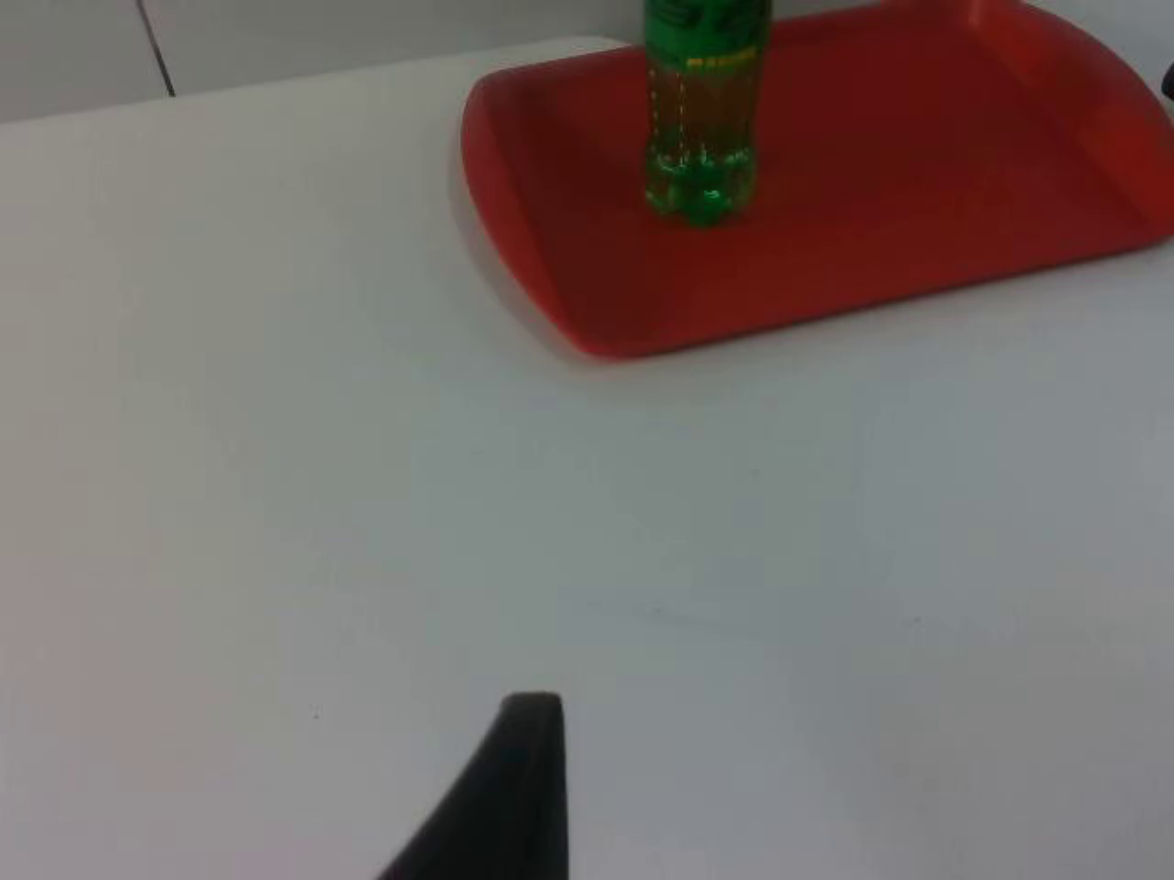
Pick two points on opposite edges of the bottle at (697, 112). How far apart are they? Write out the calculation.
Actual size: about 5.3 cm
Endpoints: (650, 112), (754, 112)
Size in pixels = 754 - 650 = 104 px
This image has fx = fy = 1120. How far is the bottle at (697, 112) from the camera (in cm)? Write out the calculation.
Depth = focal length * actual size / size in pixels = 1120 * 5.3 / 104 = 57.1 cm
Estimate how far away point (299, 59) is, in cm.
71.5
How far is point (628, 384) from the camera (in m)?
0.547
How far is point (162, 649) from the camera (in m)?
0.456
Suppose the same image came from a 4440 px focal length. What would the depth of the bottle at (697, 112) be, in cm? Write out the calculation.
Depth = focal length * actual size / size in pixels = 4440 * 5.3 / 104 = 226.3 cm
